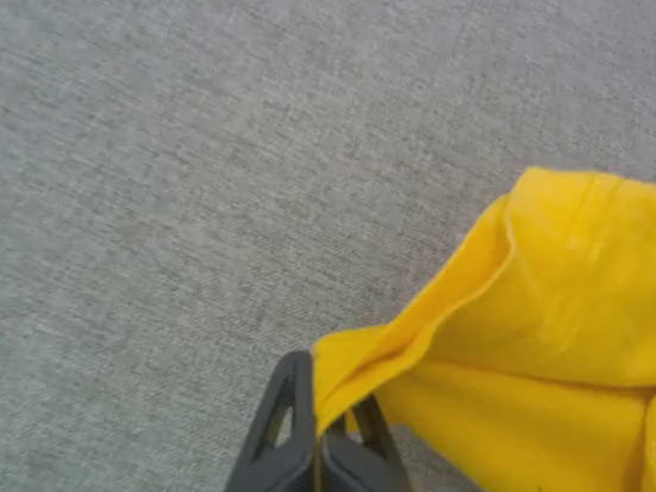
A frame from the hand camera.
Prompt: What's the distance to pixel x=486, y=80 from the camera position?
Response: ~19.0 cm.

Prompt: What is the distance between the camera and pixel x=122, y=44?
Response: ~15.9 cm.

Prompt: How far back is pixel x=540, y=97 relative to pixel x=333, y=221, as seen by the camera?
Response: ~3.8 cm.

Prompt: Give me the depth of pixel x=647, y=400.
Response: ~14.5 cm.

Prompt: How long would a straight line from pixel x=333, y=221 to pixel x=1, y=77 be?
Response: ~8.9 cm.

Prompt: Can you measure pixel x=486, y=80 to pixel x=647, y=400?
Response: ~10.6 cm.

Prompt: Report the depth value at pixel x=472, y=214.
Response: ~16.9 cm.

Prompt: What is the direct line distance between pixel x=122, y=44 and pixel x=540, y=97?
Response: ~12.8 cm.

